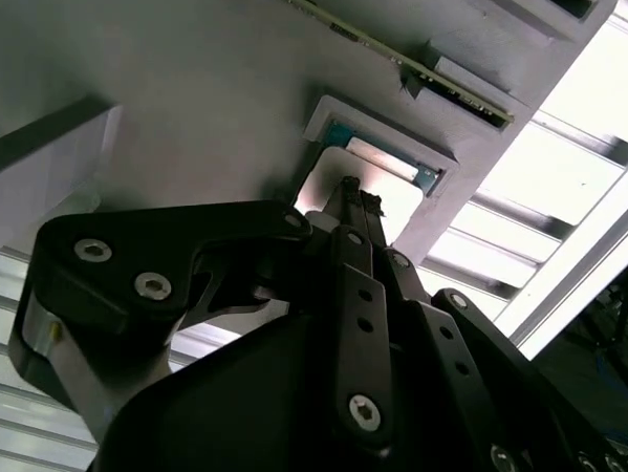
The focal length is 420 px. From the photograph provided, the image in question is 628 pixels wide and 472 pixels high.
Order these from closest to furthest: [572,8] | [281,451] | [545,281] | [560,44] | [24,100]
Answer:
1. [281,451]
2. [572,8]
3. [560,44]
4. [24,100]
5. [545,281]

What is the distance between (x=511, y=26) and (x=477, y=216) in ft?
0.256

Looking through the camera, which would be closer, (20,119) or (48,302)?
(48,302)

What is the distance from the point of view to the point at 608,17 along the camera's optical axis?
136 mm

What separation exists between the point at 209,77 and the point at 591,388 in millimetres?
1767

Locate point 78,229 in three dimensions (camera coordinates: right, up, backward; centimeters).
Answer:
(-4.4, 0.1, -7.7)

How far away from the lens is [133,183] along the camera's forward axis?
179 mm

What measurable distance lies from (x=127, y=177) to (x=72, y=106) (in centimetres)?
3.7

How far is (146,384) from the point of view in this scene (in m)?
0.068

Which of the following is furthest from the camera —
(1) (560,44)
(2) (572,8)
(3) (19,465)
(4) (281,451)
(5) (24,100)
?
(3) (19,465)

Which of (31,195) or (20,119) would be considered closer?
(31,195)

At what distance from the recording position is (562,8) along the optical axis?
0.115 metres

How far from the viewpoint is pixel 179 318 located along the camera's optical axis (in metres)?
0.072

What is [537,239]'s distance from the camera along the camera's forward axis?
0.190 meters

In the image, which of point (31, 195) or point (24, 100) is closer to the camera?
point (31, 195)

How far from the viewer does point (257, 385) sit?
2.66 inches

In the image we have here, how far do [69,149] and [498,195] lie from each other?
16.8 centimetres

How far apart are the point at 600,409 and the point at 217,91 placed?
1.887m

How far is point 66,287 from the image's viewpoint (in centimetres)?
6.9

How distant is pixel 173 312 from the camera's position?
0.071 m

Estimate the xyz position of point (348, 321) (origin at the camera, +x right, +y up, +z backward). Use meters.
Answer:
(0.007, -0.016, -0.080)

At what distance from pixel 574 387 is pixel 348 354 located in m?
1.741

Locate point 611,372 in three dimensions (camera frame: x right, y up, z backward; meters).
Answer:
(1.032, -0.475, -1.409)
